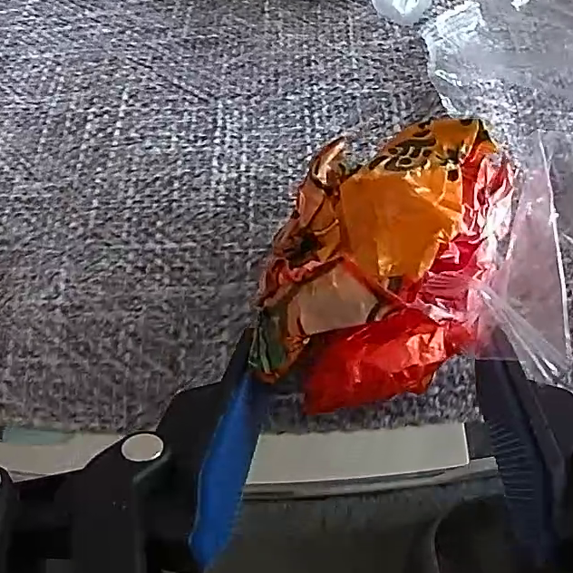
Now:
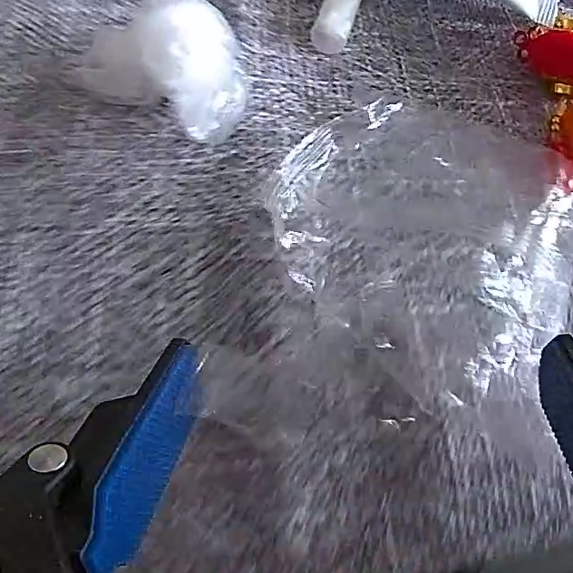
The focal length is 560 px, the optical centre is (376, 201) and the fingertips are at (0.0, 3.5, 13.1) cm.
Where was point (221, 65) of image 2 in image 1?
out of view
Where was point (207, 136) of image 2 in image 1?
[400, 20]
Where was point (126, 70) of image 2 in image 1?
out of view
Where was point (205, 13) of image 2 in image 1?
out of view
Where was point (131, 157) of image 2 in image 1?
[323, 39]
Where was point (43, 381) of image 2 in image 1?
[259, 222]
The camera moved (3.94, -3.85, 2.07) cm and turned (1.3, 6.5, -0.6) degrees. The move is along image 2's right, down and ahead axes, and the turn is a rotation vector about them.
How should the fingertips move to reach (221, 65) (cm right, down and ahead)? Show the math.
Same point in image 1: out of view, so can't triangulate
Estimated depth ≈ 16.2 cm
Right of the camera ≈ -4.7 cm
Down from the camera ≈ -4.1 cm
From the fingertips = (right, down, depth) - fingertips = (-4.7, -4.1, 16.2) - (0.0, 3.5, 13.1) = (-4.7, -7.6, 3.1) cm
Between the fingers? no
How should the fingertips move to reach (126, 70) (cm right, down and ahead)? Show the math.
Same point in image 1: out of view, so can't triangulate
Estimated depth ≈ 17.1 cm
Right of the camera ≈ -8.4 cm
Down from the camera ≈ -4.4 cm
From the fingertips = (right, down, depth) - fingertips = (-8.4, -4.4, 17.1) - (0.0, 3.5, 13.1) = (-8.4, -7.9, 4.0) cm
Between the fingers? no
